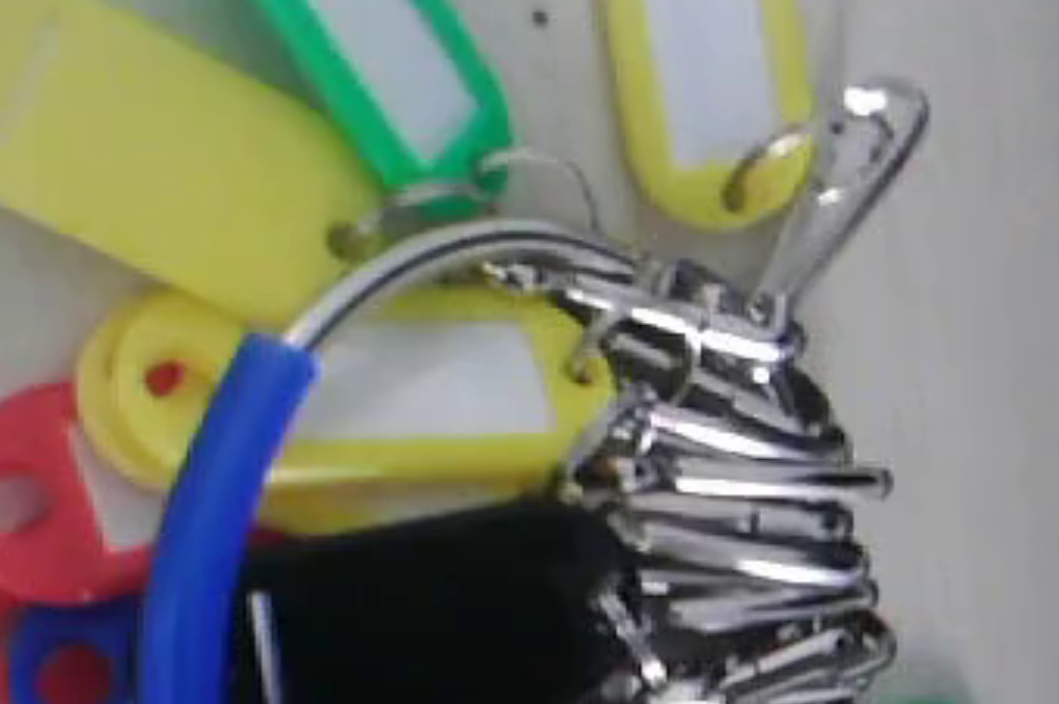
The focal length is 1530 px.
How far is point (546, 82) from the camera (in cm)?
16.2
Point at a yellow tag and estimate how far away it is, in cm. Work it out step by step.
Location: (32, 91)
Opposite edges: (65, 236), (170, 35)
Size in the image = √((170 − 65)² + (236 − 35)²) = 227 px
True size ≈ 2.1 cm
Distance = focal length × true size ÷ size in the image = 1530 × 2.1 ÷ 227 = 14.2 cm
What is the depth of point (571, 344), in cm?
15.1
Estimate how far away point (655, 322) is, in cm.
15.8
